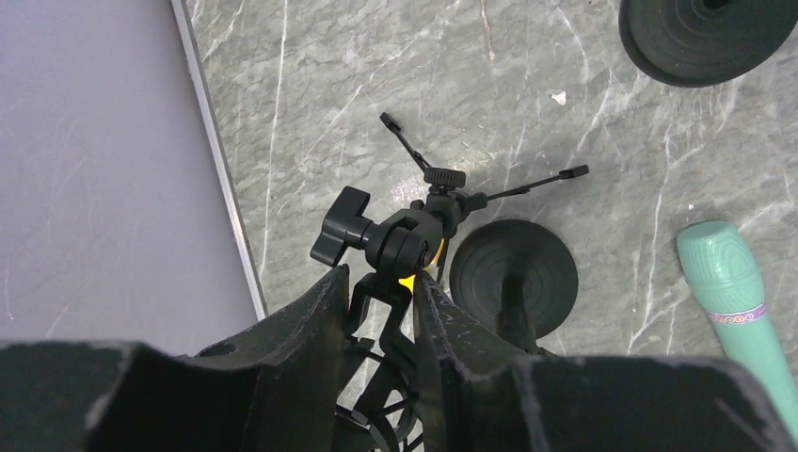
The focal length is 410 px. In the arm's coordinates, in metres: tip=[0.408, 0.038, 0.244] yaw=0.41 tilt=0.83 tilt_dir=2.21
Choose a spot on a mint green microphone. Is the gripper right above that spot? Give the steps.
Mint green microphone: pixel (719, 263)
Spot straight below the gripper: (381, 276)
Offset right in the image: about 0.195 m
Offset up in the image: about -0.017 m (as if seen from straight overhead; perspective puts the point's pixel above the landing spot)
Image right, in the arm's axes = (cos(yaw), sin(yaw)) = (cos(0.41), sin(0.41)) = (0.917, 0.399)
Image up, in the arm's axes = (-sin(yaw), cos(yaw)) = (-0.399, 0.917)
Move = offset right * image right + offset up * image up = 0.195 * (0.917, 0.399) + (-0.017) * (-0.399, 0.917) = (0.186, 0.062) m
Target = tip + move = (0.408, 0.038) + (0.186, 0.062) = (0.594, 0.100) m
Length of the move = sqrt(0.186^2 + 0.062^2) = 0.196 m
Lined up (within 0.02 m)? 0.196 >= 0.02, so no
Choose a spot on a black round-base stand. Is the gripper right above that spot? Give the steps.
Black round-base stand: pixel (514, 278)
Spot straight below the gripper: (381, 276)
Offset right in the image: about 0.055 m
Offset up in the image: about -0.041 m
Image right, in the arm's axes = (cos(yaw), sin(yaw)) = (cos(0.41), sin(0.41)) = (0.917, 0.399)
Image up, in the arm's axes = (-sin(yaw), cos(yaw)) = (-0.399, 0.917)
Move = offset right * image right + offset up * image up = 0.055 * (0.917, 0.399) + (-0.041) * (-0.399, 0.917) = (0.067, -0.016) m
Target = tip + move = (0.408, 0.038) + (0.067, -0.016) = (0.475, 0.022) m
Length of the move = sqrt(0.067^2 + (-0.016)^2) = 0.069 m
Lined up (within 0.02 m)? 0.069 >= 0.02, so no
